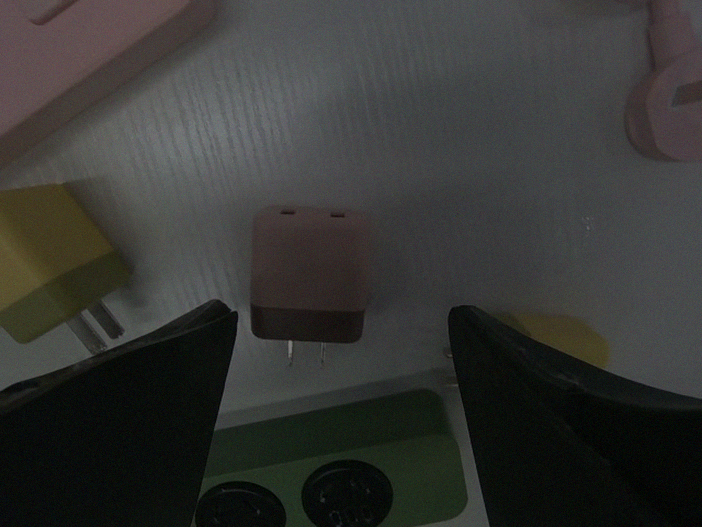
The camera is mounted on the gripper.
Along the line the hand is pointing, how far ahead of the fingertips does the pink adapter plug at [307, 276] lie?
10 millimetres

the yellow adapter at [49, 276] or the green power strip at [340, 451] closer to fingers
the green power strip

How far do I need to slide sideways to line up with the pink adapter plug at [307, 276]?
left 12 millimetres

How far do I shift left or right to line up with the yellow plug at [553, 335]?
right 81 millimetres

